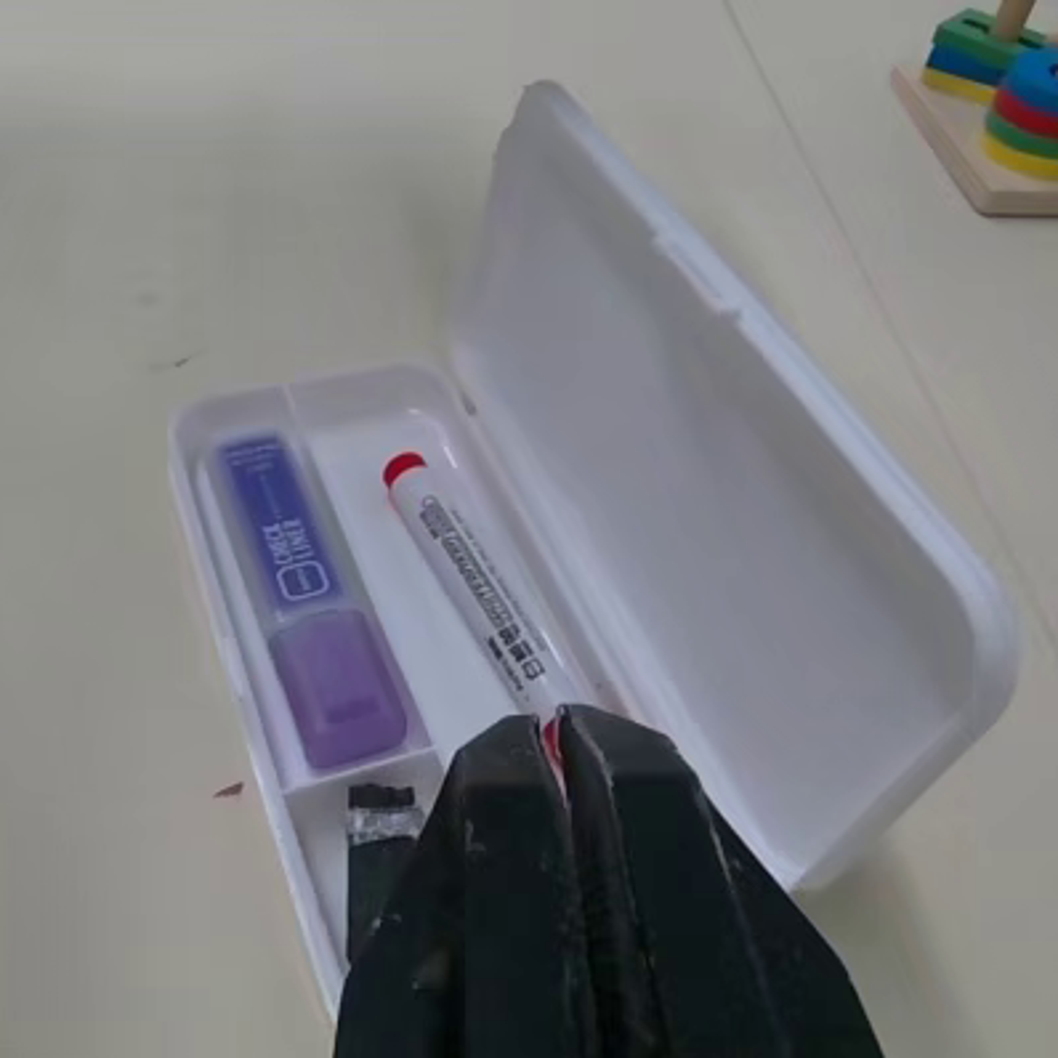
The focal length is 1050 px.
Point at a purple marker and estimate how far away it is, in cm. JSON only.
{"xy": [325, 644], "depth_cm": 27.4}
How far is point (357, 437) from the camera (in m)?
0.331
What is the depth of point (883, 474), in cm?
18.4
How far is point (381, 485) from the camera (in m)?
0.318
